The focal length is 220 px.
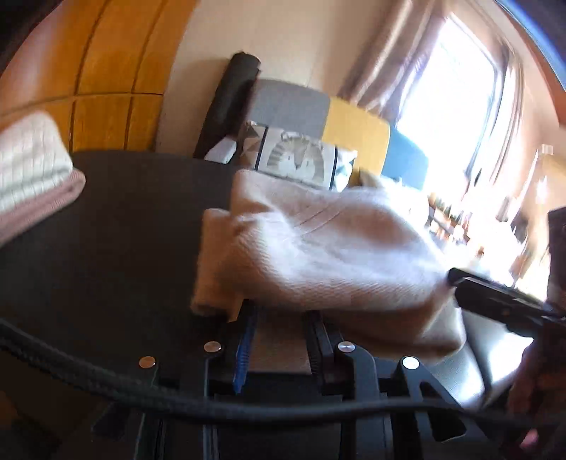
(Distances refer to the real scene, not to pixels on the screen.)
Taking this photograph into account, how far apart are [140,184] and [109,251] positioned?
18.1 centimetres

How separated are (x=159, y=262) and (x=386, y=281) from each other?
0.20 m

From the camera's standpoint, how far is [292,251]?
5.52 inches

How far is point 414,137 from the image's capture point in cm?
107.6

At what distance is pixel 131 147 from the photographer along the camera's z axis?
2.693 feet

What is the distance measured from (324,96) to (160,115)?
97.3 cm

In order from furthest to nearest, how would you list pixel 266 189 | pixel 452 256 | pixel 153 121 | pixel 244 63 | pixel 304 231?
pixel 153 121
pixel 244 63
pixel 452 256
pixel 266 189
pixel 304 231

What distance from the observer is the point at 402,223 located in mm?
195

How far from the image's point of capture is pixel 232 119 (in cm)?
92.2

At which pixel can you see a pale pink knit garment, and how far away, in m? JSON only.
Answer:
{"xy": [318, 248], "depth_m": 0.158}

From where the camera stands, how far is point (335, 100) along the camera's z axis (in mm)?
878

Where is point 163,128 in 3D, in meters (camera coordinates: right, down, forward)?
(-0.722, -0.738, 1.078)

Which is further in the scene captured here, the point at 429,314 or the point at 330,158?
the point at 330,158

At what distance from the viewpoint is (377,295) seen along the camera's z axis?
0.12 m

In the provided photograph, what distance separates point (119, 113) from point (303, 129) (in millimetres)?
853

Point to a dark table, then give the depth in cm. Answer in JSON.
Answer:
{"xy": [124, 230], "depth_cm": 21.3}

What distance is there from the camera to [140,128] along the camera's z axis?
0.84 metres

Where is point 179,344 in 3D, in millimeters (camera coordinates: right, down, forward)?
(-73, 72, 135)

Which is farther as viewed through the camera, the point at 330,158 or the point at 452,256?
the point at 330,158

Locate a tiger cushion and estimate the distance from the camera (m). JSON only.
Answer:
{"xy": [301, 159], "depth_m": 0.856}
